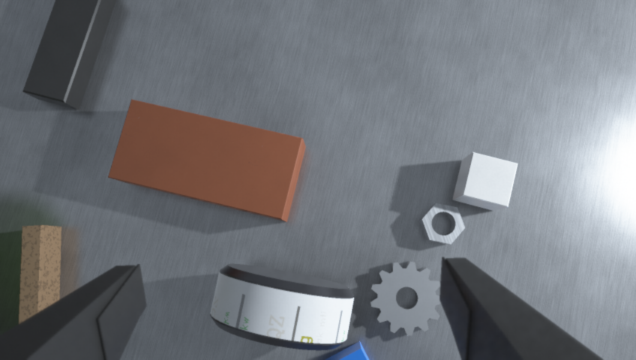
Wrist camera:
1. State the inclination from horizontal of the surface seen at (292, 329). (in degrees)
Roughly 15 deg
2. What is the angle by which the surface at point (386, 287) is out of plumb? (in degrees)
Roughly 90 deg
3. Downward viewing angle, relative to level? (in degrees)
Roughly 81 deg
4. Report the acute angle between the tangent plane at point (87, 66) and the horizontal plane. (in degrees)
Roughly 90 deg
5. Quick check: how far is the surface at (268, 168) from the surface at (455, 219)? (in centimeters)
Roughly 13 cm
